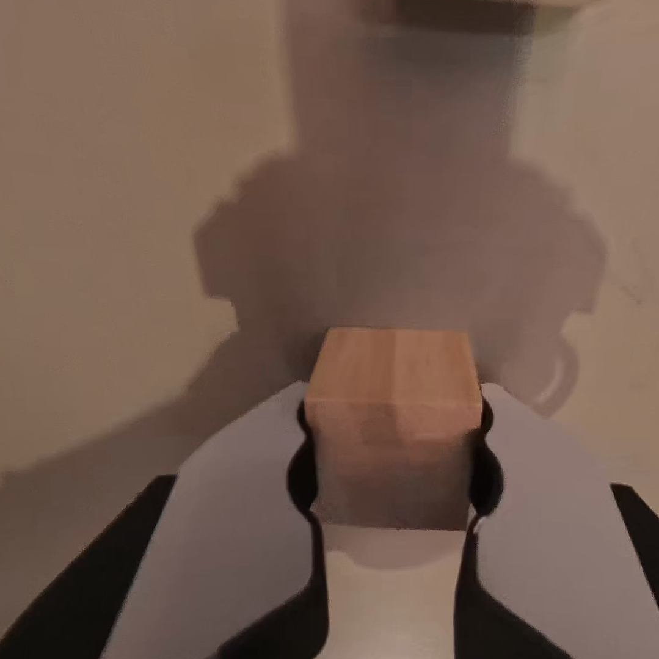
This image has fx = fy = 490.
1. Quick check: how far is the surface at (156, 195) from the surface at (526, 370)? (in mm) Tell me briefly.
My estimate is 106 mm.
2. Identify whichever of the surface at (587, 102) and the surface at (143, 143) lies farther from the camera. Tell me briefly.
The farther one is the surface at (143, 143).
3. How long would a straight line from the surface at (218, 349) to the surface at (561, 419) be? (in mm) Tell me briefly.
Estimated: 104 mm.
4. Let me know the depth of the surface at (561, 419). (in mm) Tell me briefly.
I'd say 139 mm.
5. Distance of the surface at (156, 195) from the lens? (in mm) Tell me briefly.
135 mm.
